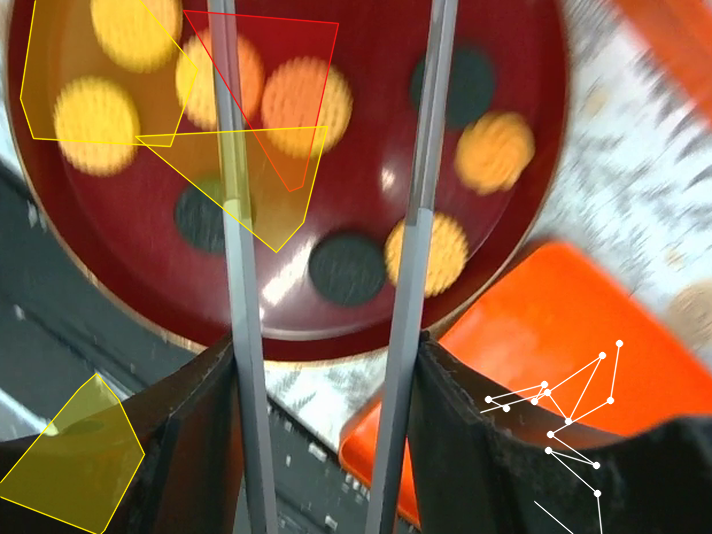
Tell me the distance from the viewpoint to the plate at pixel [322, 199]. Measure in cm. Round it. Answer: Roughly 29 cm.
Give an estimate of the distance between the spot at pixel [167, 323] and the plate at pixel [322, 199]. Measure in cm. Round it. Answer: Straight line: 12 cm.
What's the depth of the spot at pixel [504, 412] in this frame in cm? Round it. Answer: 8 cm from the camera.
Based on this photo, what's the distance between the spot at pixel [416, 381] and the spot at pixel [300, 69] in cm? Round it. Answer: Best guess: 21 cm.
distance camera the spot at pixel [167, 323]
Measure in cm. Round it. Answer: Maybe 30 cm.
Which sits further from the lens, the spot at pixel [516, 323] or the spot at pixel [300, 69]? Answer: My answer is the spot at pixel [516, 323].
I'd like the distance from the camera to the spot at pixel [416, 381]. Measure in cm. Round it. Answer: I'd say 12 cm.
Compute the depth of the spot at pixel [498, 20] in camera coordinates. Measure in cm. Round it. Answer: Around 27 cm.
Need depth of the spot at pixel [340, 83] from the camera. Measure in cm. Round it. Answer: It's 27 cm away.
